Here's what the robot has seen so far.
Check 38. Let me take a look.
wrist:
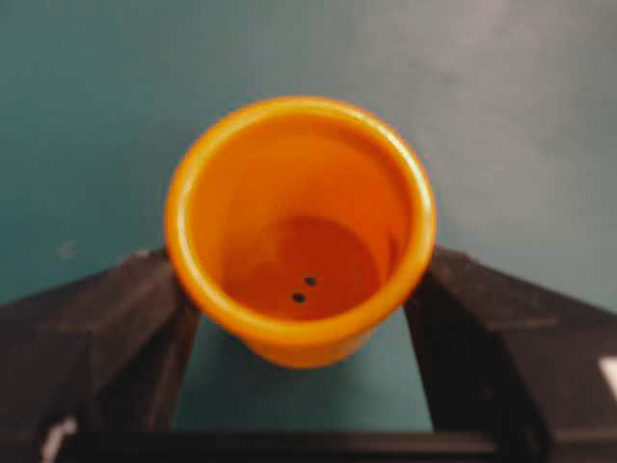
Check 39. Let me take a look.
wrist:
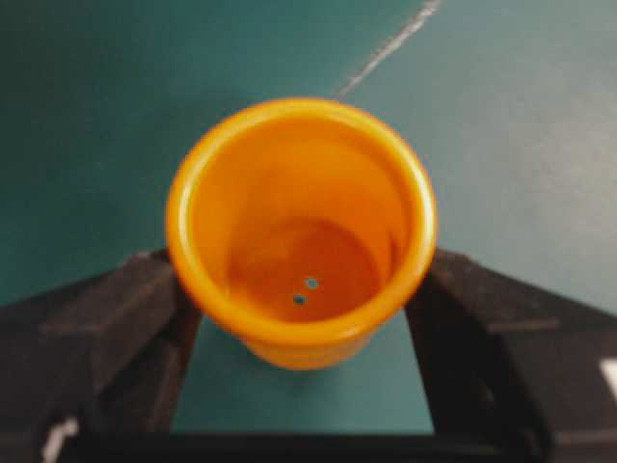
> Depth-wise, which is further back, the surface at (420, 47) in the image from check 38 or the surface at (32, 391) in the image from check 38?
the surface at (420, 47) in the image from check 38
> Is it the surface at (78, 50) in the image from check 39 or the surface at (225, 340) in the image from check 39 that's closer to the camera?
the surface at (225, 340) in the image from check 39
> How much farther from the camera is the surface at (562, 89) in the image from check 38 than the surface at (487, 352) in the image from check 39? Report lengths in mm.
122 millimeters
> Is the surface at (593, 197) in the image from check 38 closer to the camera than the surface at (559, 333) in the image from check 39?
no
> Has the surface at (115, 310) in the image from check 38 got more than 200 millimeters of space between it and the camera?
no
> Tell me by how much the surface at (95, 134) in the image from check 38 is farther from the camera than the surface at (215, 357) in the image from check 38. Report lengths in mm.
38 millimeters
